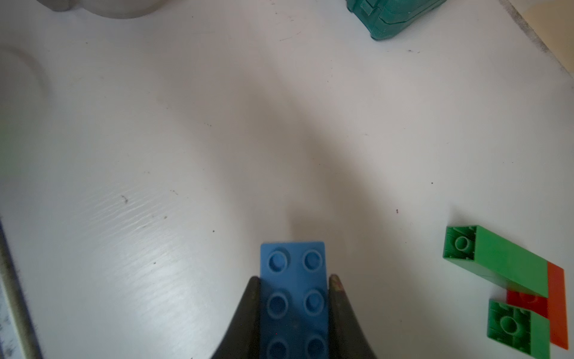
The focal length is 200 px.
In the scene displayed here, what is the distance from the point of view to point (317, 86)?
225 millimetres

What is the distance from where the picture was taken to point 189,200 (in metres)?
0.165

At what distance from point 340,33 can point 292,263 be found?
0.272 m

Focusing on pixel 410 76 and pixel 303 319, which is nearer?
pixel 303 319

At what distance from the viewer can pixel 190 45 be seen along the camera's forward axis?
7.99 inches

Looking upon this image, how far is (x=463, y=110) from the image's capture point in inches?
10.53

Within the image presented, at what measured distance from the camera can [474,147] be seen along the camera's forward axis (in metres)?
0.254

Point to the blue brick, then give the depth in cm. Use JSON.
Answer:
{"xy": [293, 261], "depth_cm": 8.6}

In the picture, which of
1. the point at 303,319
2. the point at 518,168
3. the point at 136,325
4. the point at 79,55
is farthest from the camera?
the point at 518,168

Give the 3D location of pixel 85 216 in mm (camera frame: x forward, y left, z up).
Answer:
(147, 150, -27)

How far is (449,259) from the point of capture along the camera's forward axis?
0.199m

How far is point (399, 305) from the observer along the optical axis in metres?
0.181

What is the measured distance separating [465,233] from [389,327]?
4.45 inches

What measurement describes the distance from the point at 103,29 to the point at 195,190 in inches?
6.66

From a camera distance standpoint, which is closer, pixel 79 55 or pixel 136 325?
pixel 136 325

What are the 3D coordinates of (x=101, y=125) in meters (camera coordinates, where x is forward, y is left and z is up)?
(0.165, 0.156, 0.039)

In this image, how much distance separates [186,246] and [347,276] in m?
0.136

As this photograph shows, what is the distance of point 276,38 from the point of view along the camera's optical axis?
230 mm
